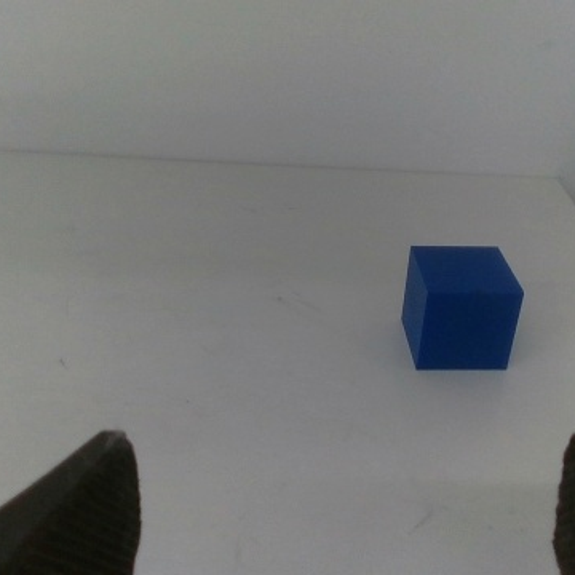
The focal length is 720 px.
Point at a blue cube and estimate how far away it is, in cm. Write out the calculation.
Pixel: (465, 294)
Edges: (460, 368), (465, 248)
Span in the image = √((465 − 460)² + (368 − 248)²) = 120 px
Physical span ≈ 6.8 cm
Distance = focal length × physical span ÷ span in the image = 720 × 6.8 ÷ 120 = 40.8 cm
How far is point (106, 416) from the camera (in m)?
0.355
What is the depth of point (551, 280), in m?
0.506
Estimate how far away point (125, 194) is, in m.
0.562
